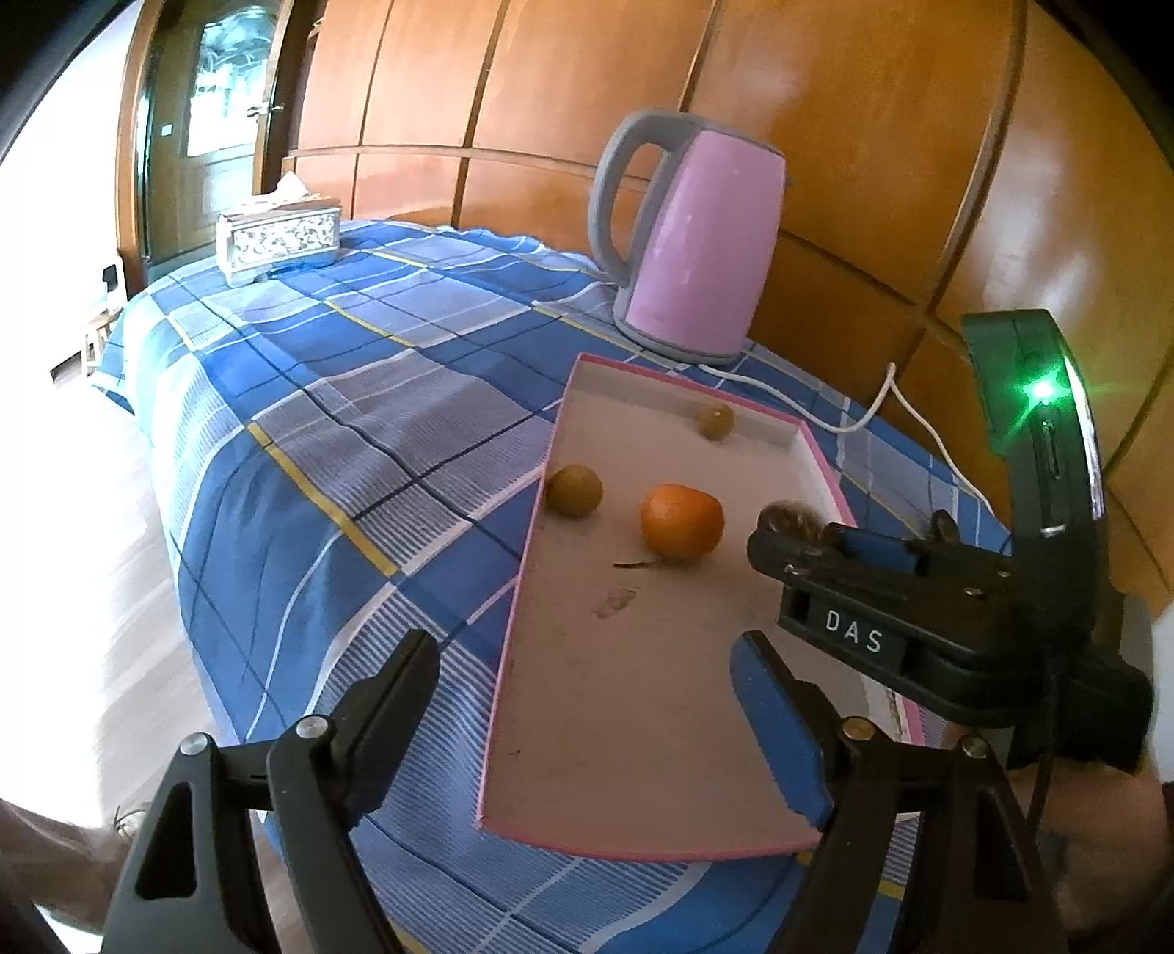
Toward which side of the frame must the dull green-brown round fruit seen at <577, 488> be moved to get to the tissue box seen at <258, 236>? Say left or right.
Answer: left
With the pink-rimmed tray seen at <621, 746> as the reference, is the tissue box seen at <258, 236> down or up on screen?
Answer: up
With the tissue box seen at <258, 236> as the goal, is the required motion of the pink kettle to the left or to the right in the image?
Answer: left
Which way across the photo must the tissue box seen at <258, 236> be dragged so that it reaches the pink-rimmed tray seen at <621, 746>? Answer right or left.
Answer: right
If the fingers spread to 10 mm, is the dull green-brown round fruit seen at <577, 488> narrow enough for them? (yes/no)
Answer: no
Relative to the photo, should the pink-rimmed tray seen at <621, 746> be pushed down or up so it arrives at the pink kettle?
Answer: up
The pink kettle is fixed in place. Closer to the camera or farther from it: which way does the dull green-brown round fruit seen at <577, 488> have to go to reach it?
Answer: farther
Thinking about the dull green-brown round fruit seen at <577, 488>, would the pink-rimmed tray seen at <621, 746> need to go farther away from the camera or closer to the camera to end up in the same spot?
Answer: farther
